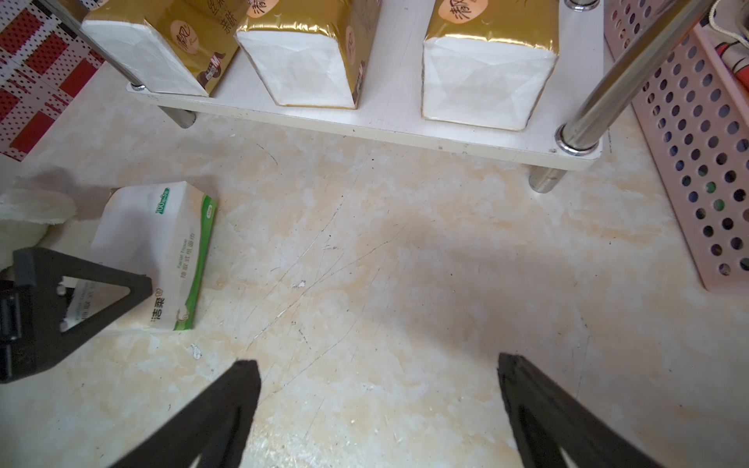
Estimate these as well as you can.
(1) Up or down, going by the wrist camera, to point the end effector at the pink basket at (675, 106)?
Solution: up
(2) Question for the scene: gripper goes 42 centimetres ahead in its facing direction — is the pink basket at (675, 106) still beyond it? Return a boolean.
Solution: false
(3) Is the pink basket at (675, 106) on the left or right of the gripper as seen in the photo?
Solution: right
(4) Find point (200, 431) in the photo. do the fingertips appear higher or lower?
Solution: higher
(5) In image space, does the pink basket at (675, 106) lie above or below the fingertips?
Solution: above
